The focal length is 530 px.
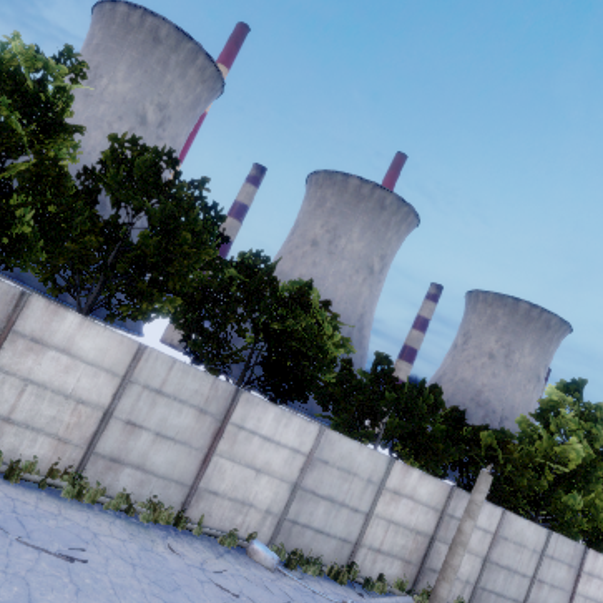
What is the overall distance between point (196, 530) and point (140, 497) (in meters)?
1.66

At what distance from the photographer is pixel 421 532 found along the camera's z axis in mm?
18705

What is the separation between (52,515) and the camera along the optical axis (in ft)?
34.7

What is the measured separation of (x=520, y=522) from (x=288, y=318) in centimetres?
1138

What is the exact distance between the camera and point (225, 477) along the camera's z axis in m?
14.6

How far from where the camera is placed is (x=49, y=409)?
1195 centimetres

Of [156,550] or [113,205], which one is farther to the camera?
[113,205]

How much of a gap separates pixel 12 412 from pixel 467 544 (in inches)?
564

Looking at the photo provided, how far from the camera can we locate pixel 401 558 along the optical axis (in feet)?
60.3

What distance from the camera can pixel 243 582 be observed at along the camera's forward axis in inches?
492

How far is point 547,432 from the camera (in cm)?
2742

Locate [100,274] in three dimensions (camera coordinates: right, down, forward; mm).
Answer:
(-7367, -997, 18544)

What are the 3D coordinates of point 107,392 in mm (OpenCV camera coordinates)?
(-4776, 2195, 12616)

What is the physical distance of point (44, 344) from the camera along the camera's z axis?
38.4 ft

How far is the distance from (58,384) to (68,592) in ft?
16.0

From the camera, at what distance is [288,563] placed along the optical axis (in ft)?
48.6

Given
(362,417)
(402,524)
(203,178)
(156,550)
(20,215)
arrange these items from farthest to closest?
(362,417) → (402,524) → (203,178) → (20,215) → (156,550)

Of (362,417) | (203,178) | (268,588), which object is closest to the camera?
(268,588)

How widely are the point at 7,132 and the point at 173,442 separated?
376 inches

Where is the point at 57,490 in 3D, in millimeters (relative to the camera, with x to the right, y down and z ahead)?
(-5599, 4279, 11807)

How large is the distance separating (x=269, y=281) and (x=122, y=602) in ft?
48.2

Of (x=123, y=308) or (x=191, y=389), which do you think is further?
(x=123, y=308)

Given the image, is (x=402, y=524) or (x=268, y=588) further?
(x=402, y=524)
